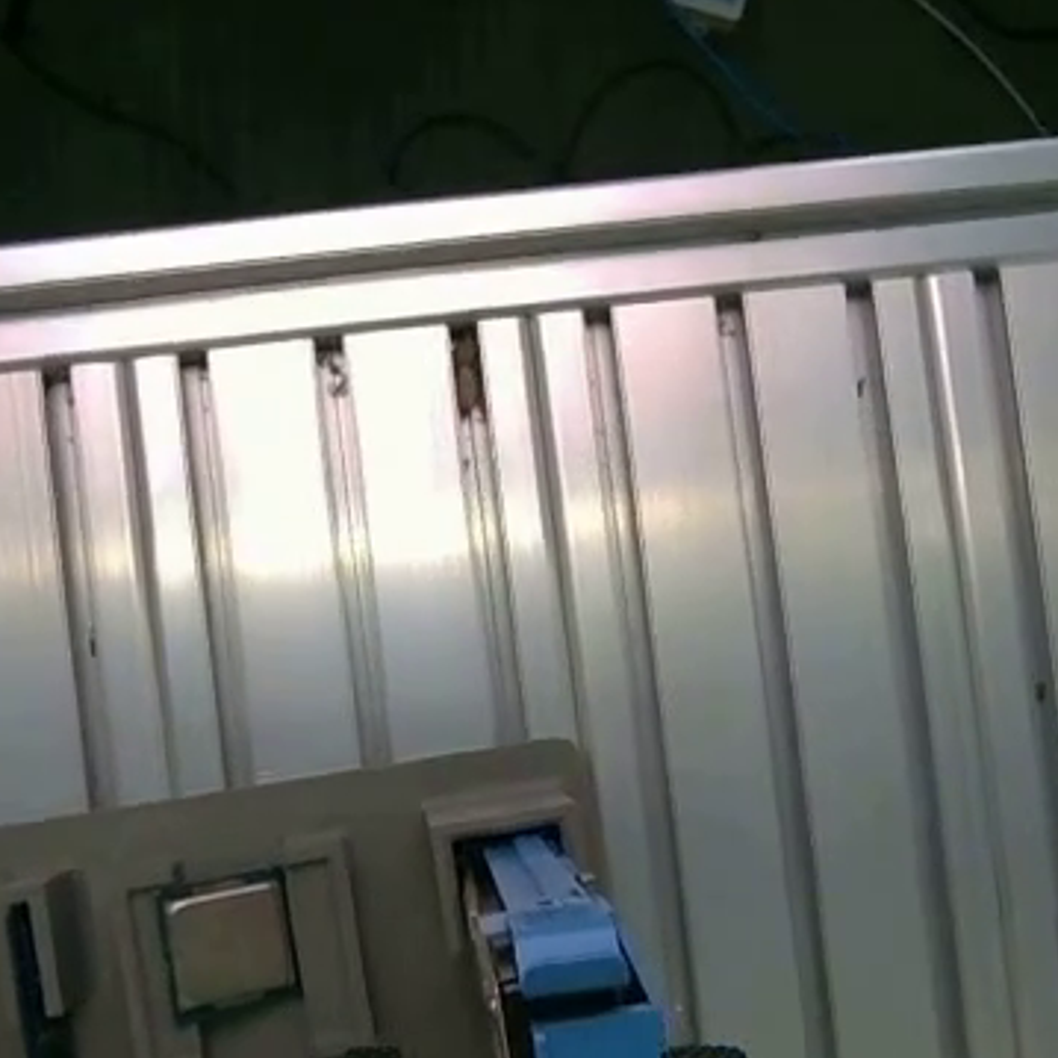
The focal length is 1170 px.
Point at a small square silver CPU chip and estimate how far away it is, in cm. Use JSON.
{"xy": [228, 929], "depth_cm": 32.0}
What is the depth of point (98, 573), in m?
0.340
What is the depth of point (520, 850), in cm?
27.9
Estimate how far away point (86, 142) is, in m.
1.170
